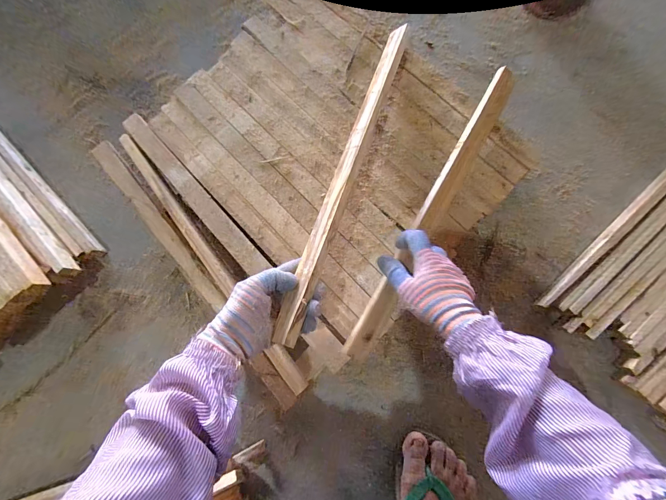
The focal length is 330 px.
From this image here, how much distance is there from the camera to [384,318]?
437 millimetres

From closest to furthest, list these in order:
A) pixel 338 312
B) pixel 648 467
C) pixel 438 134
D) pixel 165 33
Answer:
1. pixel 648 467
2. pixel 338 312
3. pixel 438 134
4. pixel 165 33

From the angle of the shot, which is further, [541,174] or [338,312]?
[541,174]

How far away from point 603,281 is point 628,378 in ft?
0.475

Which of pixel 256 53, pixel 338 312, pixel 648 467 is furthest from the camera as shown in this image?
pixel 256 53

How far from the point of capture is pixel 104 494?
0.232 m

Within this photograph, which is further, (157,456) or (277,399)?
(277,399)

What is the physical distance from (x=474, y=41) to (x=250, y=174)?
501 millimetres

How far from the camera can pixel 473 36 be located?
629 mm

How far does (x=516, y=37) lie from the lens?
627 mm

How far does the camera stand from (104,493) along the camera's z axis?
0.763 feet

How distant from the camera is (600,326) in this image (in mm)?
480

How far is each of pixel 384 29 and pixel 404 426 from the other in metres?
0.656

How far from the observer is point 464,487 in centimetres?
45.2

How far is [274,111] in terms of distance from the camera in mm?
539

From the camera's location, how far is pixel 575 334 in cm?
48.1

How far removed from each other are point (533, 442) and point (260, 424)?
1.196 feet

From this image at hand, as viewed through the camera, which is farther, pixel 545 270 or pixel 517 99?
pixel 517 99

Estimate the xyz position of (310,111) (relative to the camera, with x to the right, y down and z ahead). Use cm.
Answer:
(-3.6, -22.8, 53.7)

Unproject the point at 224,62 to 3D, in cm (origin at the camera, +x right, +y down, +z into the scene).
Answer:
(-19.0, -32.8, 57.4)

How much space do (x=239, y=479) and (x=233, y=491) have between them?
1.5 cm

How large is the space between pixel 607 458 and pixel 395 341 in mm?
282

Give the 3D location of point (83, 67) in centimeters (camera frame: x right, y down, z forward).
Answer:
(-51.2, -37.3, 67.0)
